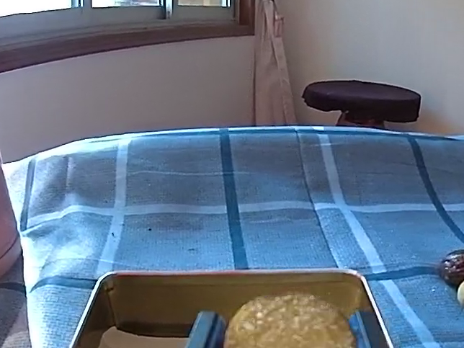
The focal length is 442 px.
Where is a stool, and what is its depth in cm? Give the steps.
Location: (362, 98)
Edge pixels: (304, 101), (420, 108)
Size in the image = √((420 - 304)² + (108 - 101)²) = 116 px
Actual size ≈ 57.5 cm
Distance from the camera = focal length · actual size / size in the image = 442 · 57.5 / 116 = 219.1 cm
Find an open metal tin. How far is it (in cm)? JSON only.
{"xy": [226, 286], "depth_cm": 24.4}
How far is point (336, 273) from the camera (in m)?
0.244
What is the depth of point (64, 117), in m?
1.214
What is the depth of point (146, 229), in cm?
36.8
